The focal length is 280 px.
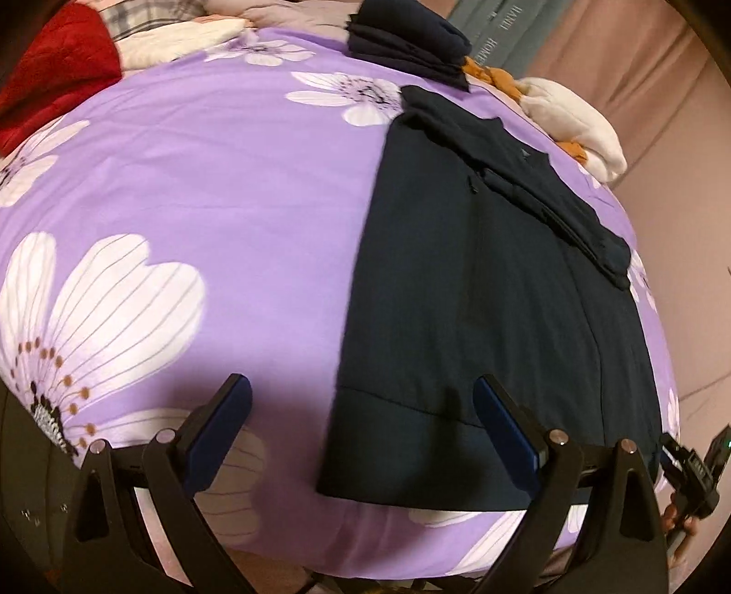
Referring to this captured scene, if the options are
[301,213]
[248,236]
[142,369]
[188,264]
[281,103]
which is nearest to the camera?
[142,369]

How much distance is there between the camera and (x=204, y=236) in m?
0.136

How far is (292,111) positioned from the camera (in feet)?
0.808

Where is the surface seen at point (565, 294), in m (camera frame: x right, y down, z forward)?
(0.203, -0.003, 0.234)

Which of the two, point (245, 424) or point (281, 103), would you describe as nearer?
point (245, 424)

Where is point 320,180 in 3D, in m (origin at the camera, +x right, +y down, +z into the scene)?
(-0.033, -0.087, 0.195)

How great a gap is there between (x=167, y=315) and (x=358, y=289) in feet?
0.318

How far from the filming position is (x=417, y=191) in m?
0.214

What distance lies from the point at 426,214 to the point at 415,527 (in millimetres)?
200

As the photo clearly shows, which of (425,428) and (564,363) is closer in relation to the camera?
(425,428)

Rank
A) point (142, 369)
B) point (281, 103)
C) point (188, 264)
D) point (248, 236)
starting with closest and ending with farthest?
point (142, 369) → point (188, 264) → point (248, 236) → point (281, 103)

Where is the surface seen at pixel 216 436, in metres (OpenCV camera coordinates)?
(-0.047, 0.044, 0.072)

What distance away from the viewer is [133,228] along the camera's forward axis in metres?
0.119

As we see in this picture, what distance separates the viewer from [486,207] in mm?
251

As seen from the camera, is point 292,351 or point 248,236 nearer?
point 292,351

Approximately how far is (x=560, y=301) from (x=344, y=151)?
248 mm

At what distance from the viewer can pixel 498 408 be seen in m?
0.085

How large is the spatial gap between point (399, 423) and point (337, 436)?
1.13 inches

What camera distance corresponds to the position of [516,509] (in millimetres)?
108

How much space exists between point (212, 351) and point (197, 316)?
1.9cm

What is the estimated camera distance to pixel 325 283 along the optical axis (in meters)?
0.149

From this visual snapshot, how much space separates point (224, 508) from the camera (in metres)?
0.076

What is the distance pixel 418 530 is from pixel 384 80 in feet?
1.984
